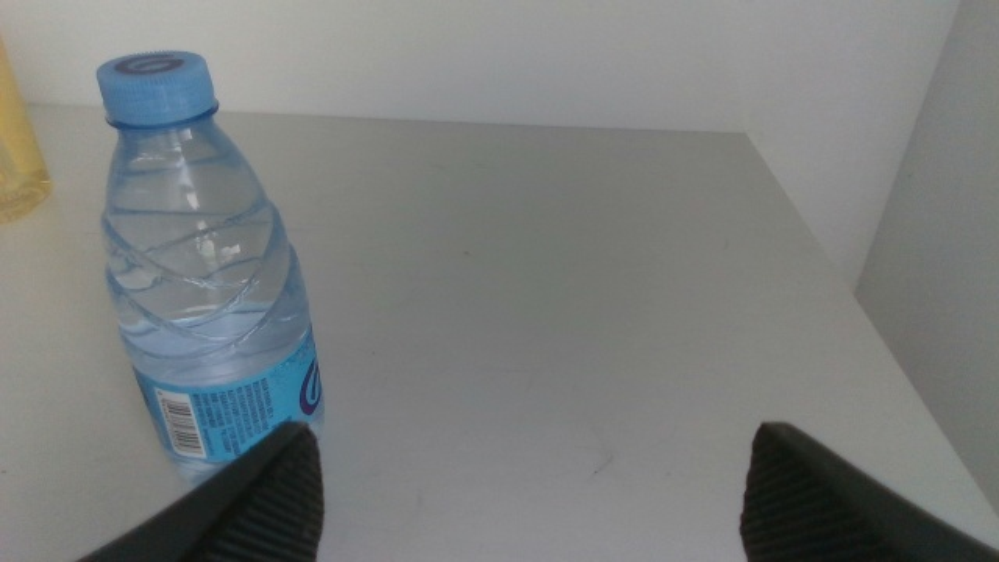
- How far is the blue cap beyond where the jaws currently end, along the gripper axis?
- 0.109 m
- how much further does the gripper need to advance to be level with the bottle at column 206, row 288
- 0.112 m
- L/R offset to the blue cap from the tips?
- 0.105 m left
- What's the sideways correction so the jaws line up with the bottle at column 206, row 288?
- 0.101 m left
